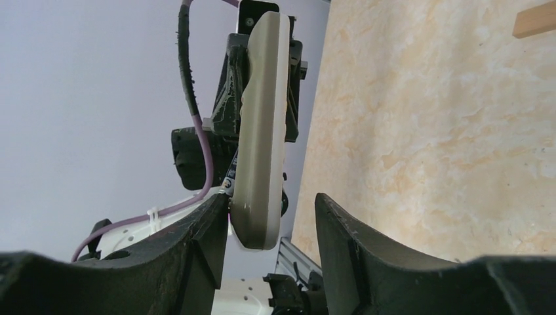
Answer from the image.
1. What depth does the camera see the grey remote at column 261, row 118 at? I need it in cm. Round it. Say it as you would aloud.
thirteen centimetres
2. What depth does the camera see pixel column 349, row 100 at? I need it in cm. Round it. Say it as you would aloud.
sixty-one centimetres
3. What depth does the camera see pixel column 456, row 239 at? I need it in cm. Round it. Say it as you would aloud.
thirty-four centimetres
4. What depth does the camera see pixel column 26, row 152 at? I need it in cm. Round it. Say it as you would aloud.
sixty-one centimetres
